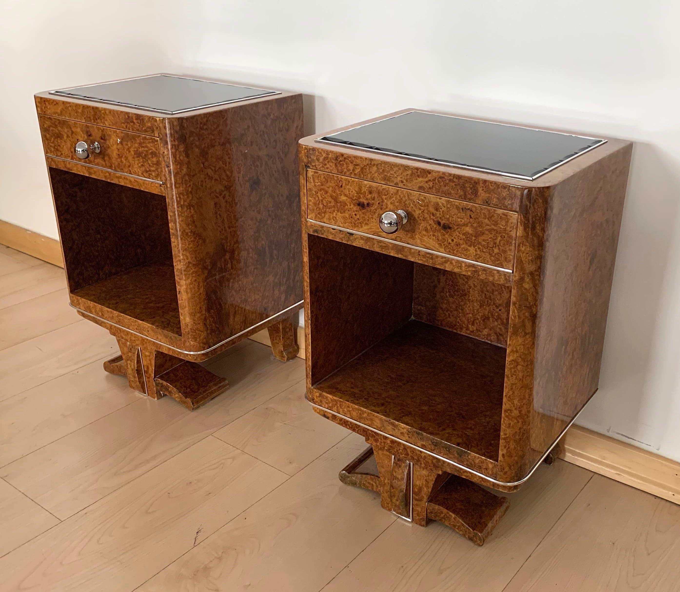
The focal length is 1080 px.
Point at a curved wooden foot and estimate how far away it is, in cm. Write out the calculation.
Pixel: (428, 494)
Opposite edges: (347, 465), (498, 520)
Size in the image = √((498 − 347)² + (520 − 465)²) = 161 px
True size ≈ 27.0 cm
Distance = focal length × true size / size in the image = 1080 × 27.0 / 161 = 181.1 cm
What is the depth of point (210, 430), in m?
2.090
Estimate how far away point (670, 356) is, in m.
1.815
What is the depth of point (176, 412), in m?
2.146
